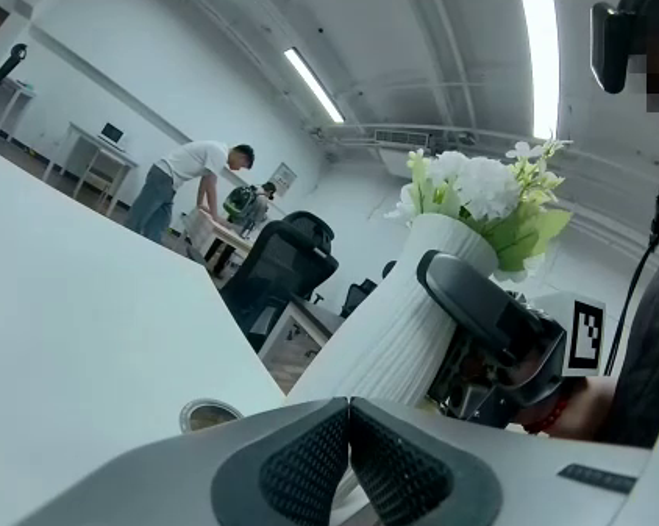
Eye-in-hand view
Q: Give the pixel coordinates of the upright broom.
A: not in the image
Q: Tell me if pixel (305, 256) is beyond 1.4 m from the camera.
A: no
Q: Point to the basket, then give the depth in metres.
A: not in this picture
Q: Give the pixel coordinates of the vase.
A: (389, 333)
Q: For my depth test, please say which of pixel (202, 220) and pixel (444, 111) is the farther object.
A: pixel (444, 111)
